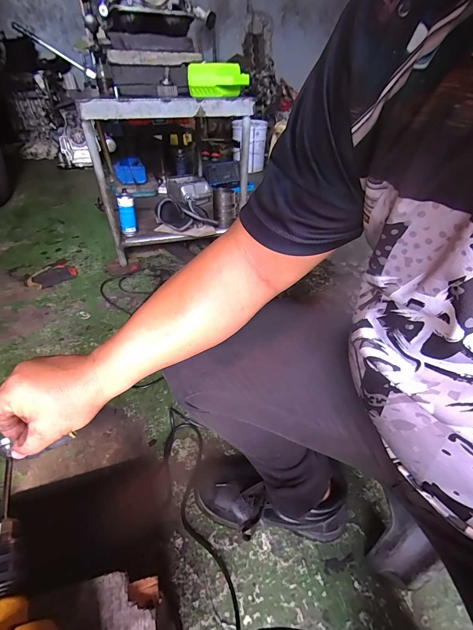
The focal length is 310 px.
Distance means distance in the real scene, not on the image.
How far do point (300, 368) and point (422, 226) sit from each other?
8.55 inches

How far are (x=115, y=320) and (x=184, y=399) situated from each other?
0.732m

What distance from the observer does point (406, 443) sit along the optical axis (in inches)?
9.75

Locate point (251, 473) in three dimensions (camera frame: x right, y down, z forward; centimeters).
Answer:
(2.9, 29.5, 57.8)

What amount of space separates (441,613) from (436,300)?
0.591 m

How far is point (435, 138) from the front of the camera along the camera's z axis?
171mm

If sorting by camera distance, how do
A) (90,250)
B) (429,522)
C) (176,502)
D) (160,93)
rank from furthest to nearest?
(90,250), (160,93), (176,502), (429,522)

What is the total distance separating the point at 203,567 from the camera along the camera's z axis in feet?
1.734

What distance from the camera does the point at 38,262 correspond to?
4.358 feet

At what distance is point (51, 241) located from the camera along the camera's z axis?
4.891 ft

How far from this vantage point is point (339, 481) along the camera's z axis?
20.10 inches

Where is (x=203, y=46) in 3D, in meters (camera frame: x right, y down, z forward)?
(-0.202, -1.645, 1.899)

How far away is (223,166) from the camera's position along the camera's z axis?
6.743 ft

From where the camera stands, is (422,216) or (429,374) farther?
(429,374)

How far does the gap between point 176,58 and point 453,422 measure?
1352 mm

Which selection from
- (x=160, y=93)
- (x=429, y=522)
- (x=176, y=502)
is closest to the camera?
(x=429, y=522)

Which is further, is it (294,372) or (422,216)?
(294,372)

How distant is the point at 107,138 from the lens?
2.421 meters

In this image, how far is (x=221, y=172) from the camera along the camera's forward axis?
2.052 meters

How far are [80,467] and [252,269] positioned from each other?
602 mm

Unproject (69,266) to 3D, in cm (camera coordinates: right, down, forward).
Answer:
(-70.0, -20.4, 130.1)

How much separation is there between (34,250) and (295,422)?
1497 millimetres

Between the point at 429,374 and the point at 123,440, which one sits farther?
the point at 123,440
